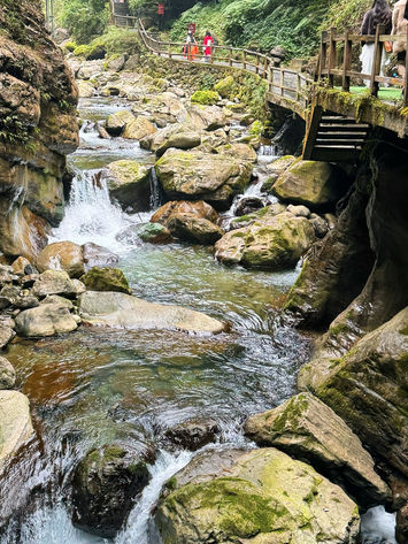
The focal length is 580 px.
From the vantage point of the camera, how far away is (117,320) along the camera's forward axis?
11.2 metres

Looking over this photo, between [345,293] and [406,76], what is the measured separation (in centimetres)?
498

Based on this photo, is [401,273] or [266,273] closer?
[401,273]

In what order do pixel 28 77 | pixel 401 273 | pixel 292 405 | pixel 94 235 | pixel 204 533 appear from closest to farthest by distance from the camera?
pixel 204 533, pixel 292 405, pixel 401 273, pixel 28 77, pixel 94 235

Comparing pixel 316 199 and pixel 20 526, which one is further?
pixel 316 199

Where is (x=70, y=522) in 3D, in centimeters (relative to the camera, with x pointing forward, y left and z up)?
(676, 157, -294)

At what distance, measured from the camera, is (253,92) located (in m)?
25.7

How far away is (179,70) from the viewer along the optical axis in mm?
32624

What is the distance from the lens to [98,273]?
12.4 m

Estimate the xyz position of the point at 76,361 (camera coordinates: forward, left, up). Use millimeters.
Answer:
(9635, 2141, -1501)

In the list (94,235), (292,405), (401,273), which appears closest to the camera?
(292,405)

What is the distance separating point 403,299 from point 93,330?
17.7ft

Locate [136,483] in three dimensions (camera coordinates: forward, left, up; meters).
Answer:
(7.06, 0.83, -2.56)

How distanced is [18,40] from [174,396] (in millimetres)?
9609

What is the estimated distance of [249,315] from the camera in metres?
12.1

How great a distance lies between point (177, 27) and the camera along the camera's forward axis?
38948 millimetres

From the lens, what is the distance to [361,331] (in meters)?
9.82

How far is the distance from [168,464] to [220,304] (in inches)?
207

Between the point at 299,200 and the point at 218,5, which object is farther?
the point at 218,5

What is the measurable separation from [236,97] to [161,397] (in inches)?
832

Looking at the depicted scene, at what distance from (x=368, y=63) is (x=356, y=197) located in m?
2.48

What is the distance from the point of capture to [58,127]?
14.7 m

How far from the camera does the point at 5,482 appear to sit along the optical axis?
6.74m
